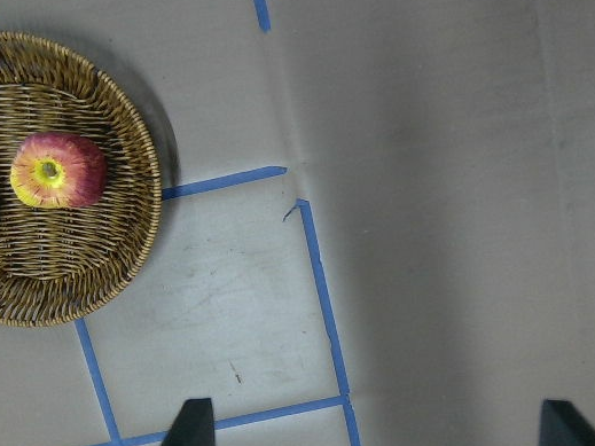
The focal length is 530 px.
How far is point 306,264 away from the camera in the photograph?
0.508 meters

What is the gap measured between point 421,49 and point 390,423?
1.194 feet

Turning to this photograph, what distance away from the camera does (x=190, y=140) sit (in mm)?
495

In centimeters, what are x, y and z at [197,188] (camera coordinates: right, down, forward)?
(-9.3, -3.2, 50.1)

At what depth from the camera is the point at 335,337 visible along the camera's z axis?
1.699 feet

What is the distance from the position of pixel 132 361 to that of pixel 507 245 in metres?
0.382

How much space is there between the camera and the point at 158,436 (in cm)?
54.0

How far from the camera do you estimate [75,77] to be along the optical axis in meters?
0.473

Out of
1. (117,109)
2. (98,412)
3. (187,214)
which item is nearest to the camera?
(117,109)

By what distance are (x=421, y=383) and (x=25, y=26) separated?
1.626ft

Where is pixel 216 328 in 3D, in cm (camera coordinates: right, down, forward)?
(-7.9, 10.3, 52.1)

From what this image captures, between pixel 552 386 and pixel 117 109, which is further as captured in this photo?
pixel 552 386

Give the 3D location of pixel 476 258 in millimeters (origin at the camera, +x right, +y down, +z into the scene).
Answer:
(172, 34, 501)

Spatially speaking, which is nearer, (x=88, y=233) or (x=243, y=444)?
(x=88, y=233)

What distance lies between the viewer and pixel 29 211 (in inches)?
19.92

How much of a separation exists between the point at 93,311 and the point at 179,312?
0.259 feet

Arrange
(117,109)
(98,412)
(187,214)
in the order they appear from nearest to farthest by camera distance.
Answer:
1. (117,109)
2. (187,214)
3. (98,412)

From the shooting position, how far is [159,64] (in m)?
0.486

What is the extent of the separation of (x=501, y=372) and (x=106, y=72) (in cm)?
47.1

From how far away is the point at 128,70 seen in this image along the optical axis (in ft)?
1.599

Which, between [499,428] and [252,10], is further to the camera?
[499,428]

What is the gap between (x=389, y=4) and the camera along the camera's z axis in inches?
18.49

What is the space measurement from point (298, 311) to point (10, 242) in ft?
0.911
